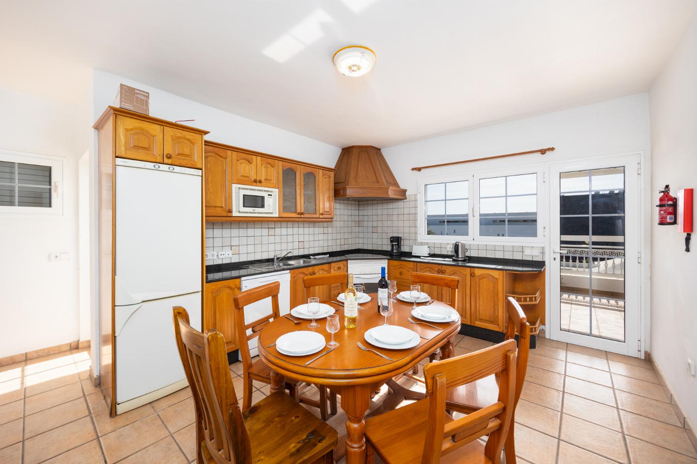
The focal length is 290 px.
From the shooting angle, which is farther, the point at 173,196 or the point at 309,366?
the point at 173,196

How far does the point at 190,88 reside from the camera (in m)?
2.60

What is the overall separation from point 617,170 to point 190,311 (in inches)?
167

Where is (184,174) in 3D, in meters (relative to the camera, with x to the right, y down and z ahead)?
(-1.29, -0.45, 2.26)

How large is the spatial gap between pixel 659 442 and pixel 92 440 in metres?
3.47

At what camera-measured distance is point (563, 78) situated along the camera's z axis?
8.06 ft

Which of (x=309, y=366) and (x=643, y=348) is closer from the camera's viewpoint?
(x=309, y=366)

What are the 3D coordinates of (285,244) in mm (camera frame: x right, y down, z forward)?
(-844, 165, 3828)

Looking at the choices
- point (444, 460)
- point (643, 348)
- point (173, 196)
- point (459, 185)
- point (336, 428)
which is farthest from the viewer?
point (459, 185)

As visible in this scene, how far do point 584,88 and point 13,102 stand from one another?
17.2ft

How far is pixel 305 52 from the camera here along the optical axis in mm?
2047

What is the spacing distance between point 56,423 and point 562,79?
4.64m

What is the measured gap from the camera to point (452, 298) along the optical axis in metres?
2.24

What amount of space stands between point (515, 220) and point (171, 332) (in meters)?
3.76

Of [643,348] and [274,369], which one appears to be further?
[643,348]

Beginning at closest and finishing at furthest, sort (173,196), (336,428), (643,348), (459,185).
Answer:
(336,428), (173,196), (643,348), (459,185)

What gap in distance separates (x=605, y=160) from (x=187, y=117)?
4.25 m

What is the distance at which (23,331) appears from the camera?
2.73m

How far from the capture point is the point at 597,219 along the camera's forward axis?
9.89 feet

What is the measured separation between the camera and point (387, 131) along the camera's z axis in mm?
3807

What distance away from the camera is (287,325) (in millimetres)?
1689

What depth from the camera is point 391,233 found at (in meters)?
4.58

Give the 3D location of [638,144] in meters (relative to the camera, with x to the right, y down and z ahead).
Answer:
(2.82, -0.85, 2.78)
